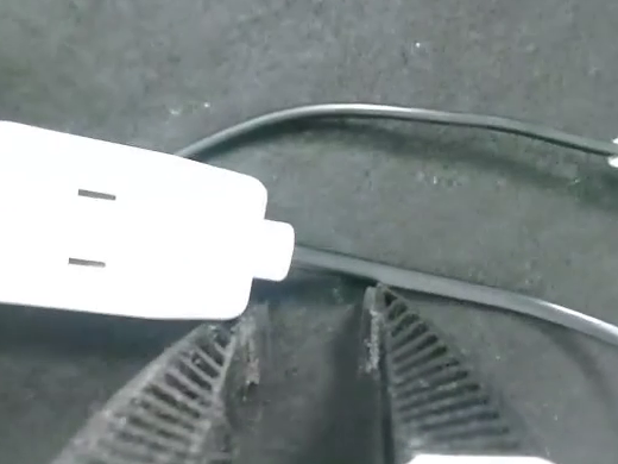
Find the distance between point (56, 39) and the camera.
115 millimeters

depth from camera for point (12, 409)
110 millimeters

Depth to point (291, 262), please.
123 millimeters

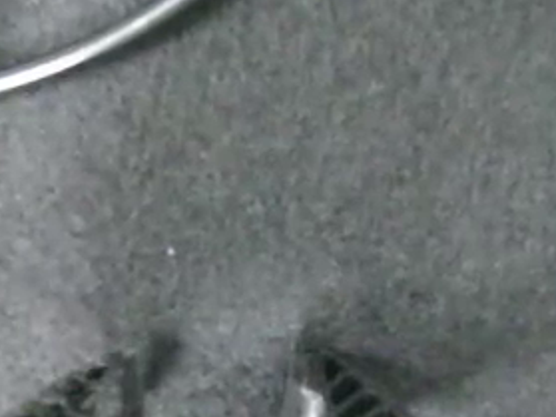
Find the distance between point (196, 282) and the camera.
116 millimeters

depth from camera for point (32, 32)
110 millimeters

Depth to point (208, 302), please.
117 millimeters

